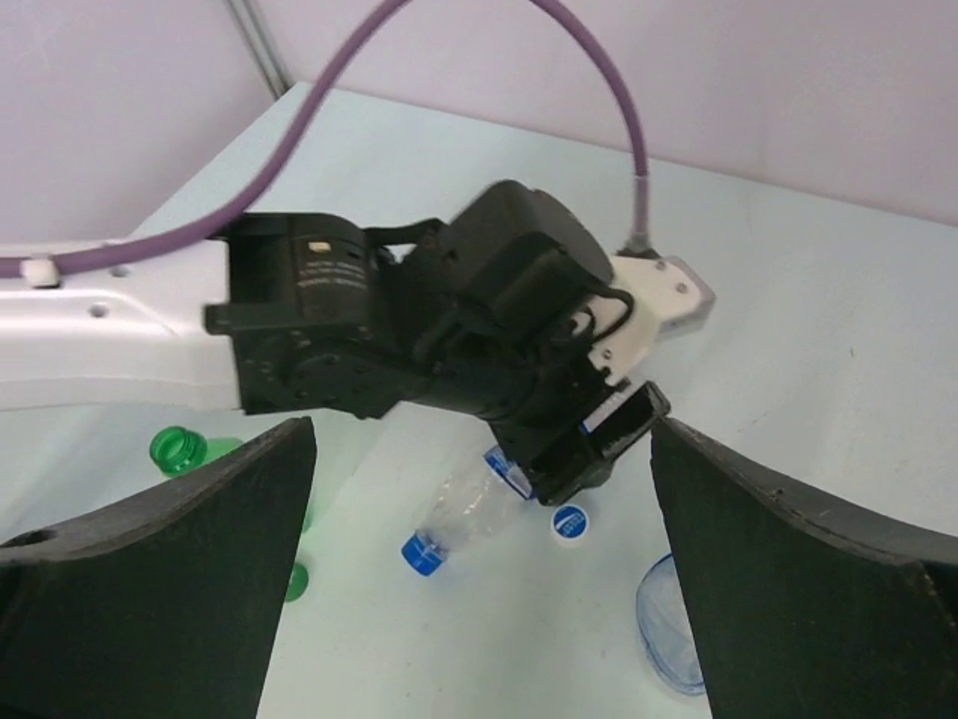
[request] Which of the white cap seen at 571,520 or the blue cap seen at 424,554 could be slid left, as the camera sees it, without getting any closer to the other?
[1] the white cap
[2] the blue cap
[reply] 2
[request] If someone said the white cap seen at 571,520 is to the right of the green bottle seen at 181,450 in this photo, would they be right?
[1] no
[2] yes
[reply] 2
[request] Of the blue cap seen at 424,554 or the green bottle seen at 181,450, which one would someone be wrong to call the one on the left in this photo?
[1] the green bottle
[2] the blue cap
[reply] 2
